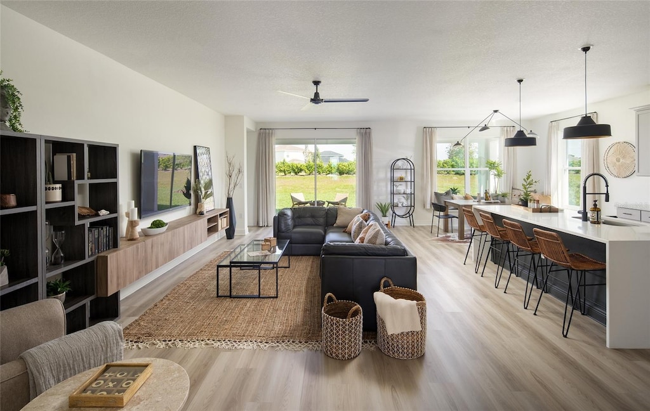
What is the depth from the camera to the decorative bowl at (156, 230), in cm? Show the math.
Opposite edges: (141, 232), (167, 229)
True size across the line of sight: about 30.2 cm
Size in pixels = sqrt((167 - 141)^2 + (232 - 229)^2) = 26 px
Focal length: about 370 px
Depth = focal length * true size / size in pixels = 370 * 30.2 / 26 = 429.8 cm
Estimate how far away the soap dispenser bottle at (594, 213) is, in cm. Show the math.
Opposite edges: (595, 199), (595, 224)
True size across the line of sight: about 24.3 cm
Size in pixels = 224 - 199 = 25 px
Depth = focal length * true size / size in pixels = 370 * 24.3 / 25 = 359.6 cm
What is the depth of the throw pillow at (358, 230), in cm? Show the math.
Opposite edges: (365, 221), (351, 239)
True size across the line of sight: about 32.5 cm
Size in pixels = sqrt((365 - 351)^2 + (239 - 221)^2) = 23 px
Depth = focal length * true size / size in pixels = 370 * 32.5 / 23 = 522.8 cm
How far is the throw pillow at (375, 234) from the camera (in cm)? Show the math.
Opposite edges: (374, 221), (374, 244)
True size across the line of sight: about 24.5 cm
Size in pixels = 244 - 221 = 23 px
Depth = focal length * true size / size in pixels = 370 * 24.5 / 23 = 394.1 cm
